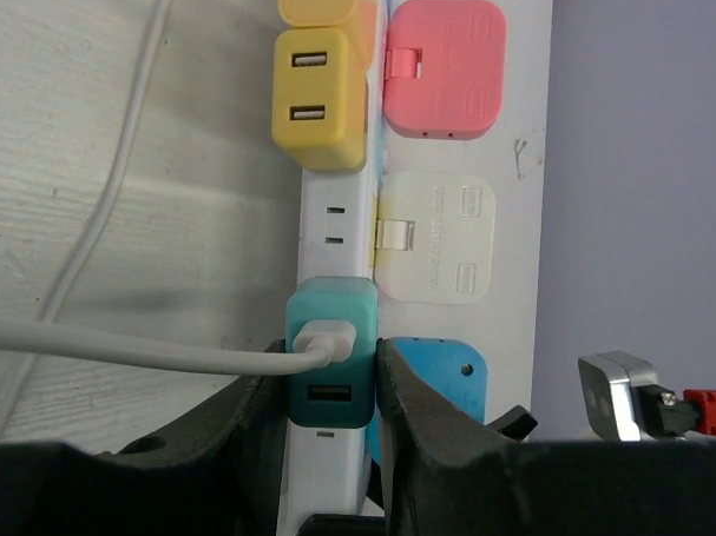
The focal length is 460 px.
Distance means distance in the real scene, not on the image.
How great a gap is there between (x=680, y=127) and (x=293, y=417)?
1.990ft

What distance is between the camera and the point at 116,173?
175 millimetres

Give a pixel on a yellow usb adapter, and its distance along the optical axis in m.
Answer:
(319, 99), 0.156 m

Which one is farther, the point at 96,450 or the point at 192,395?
the point at 192,395

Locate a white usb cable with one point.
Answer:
(94, 342)

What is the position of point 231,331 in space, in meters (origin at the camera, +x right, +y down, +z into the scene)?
(-0.061, 0.031, 0.221)

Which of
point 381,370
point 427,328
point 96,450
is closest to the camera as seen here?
point 381,370

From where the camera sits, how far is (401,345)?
230 mm

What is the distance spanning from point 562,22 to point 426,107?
53.8 cm

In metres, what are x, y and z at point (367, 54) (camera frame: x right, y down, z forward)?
(0.004, -0.082, 0.176)

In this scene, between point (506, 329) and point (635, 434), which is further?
point (506, 329)

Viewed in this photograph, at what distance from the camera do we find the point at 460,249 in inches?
8.90

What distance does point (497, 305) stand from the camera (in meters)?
0.48

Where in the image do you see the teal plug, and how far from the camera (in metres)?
(330, 299), 0.138 metres

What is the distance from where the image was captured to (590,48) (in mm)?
601

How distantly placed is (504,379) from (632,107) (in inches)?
14.82

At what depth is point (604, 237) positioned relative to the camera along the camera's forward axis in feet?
1.91

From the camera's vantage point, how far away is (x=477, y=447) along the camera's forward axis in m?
0.07

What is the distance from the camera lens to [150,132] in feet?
0.61

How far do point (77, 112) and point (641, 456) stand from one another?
0.632 ft
